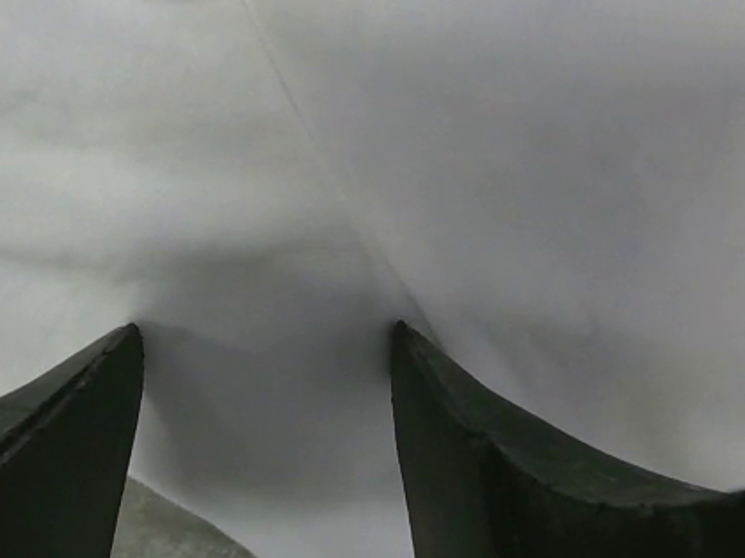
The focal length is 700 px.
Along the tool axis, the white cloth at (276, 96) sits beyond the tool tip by 2.4 centimetres.
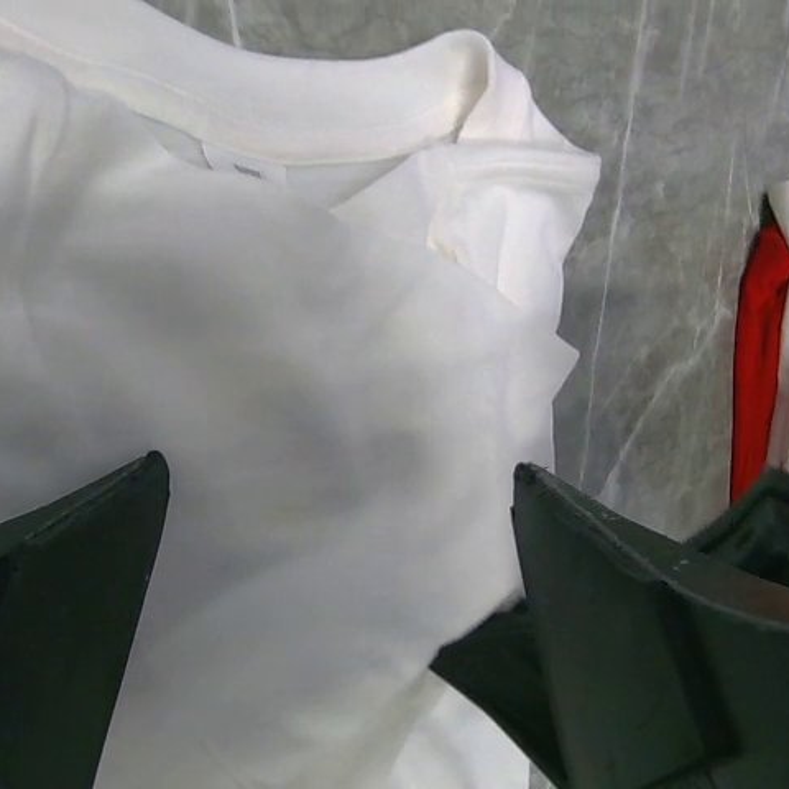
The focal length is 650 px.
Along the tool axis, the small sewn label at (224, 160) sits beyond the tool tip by 6.8 centimetres.
